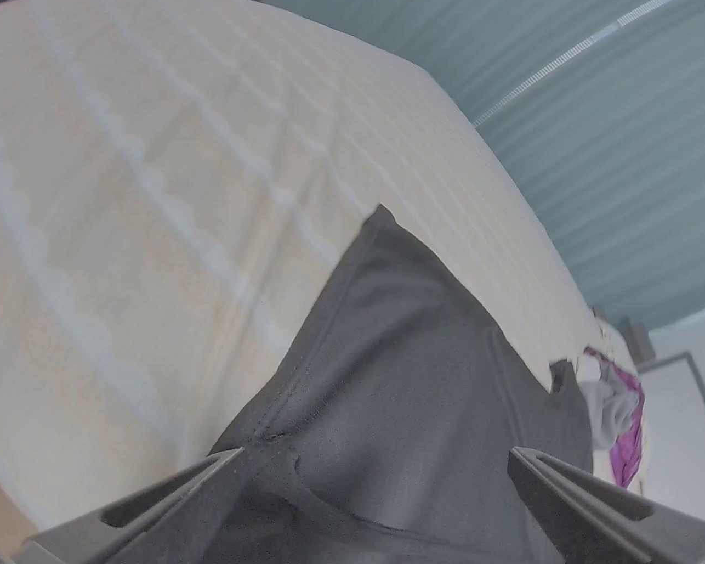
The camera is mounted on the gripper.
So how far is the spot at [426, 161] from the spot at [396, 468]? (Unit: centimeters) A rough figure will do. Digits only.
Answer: 45
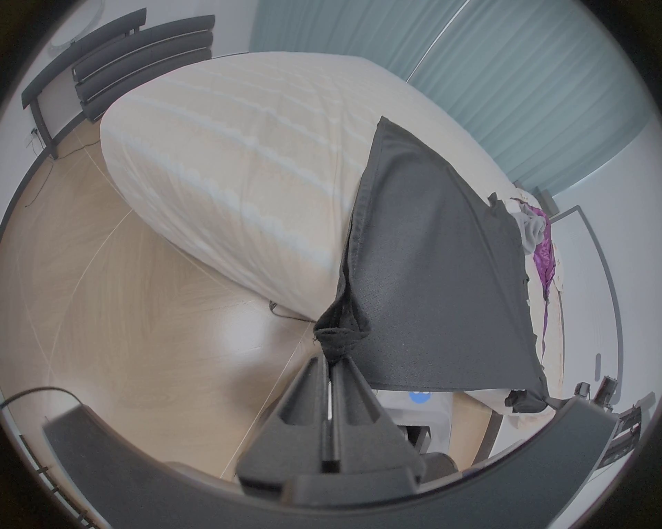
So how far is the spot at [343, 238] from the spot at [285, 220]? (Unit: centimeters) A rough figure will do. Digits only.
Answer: 6
